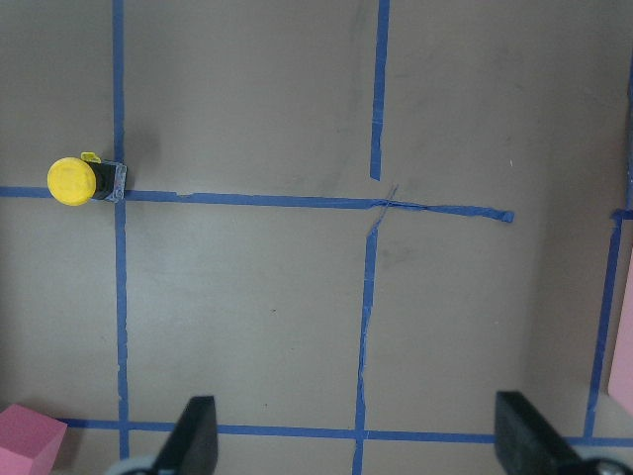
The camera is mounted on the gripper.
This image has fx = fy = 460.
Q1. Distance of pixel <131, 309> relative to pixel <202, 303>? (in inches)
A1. 2.8

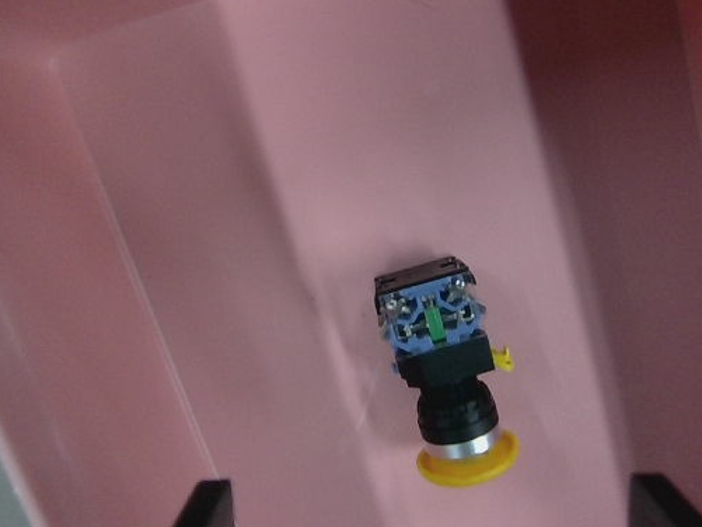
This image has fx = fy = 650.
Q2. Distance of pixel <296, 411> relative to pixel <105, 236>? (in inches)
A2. 3.9

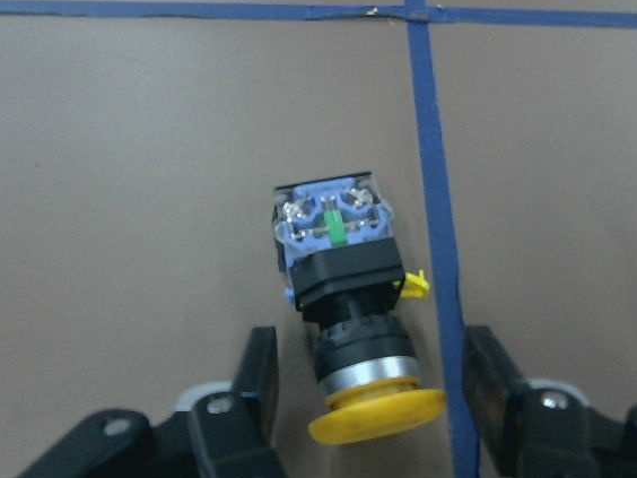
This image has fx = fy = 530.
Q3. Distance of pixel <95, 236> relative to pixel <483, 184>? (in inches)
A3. 5.6

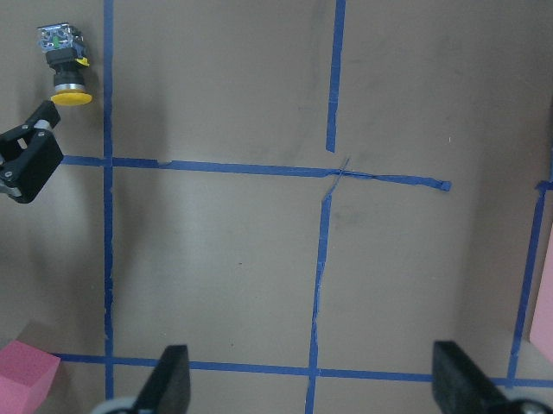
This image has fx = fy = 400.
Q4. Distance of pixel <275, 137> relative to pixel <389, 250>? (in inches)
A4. 7.1

